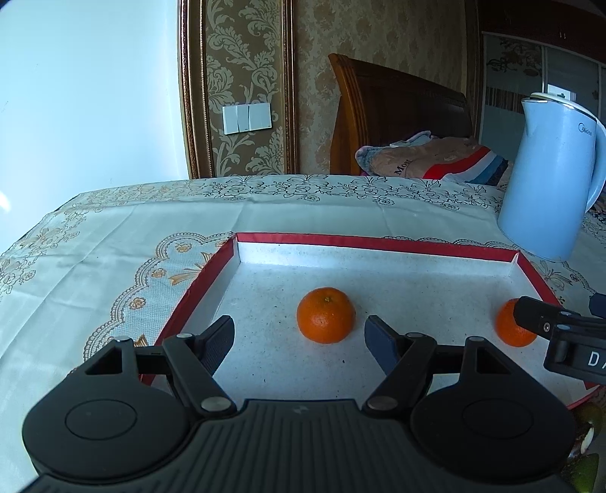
Q1. If I'm facing the camera, should I look to my left or right of the tall light-blue electric kettle to find the orange at pixel column 325, row 312?
A1. Right.

Q2. If you walked around to the far side and faced the camera, would the tall light-blue electric kettle be on your left or right relative to the orange at pixel column 325, row 312?
A2. Left.

Q3. Stretching a string straight from the camera to each, which of the tall light-blue electric kettle or the orange at pixel column 325, row 312 needs less string?
A3. The orange.

Q4. If the orange at pixel column 325, row 312 were put where the tall light-blue electric kettle is and the tall light-blue electric kettle where the orange at pixel column 325, row 312 is, would the tall light-blue electric kettle be moving toward the camera?
A4. Yes.

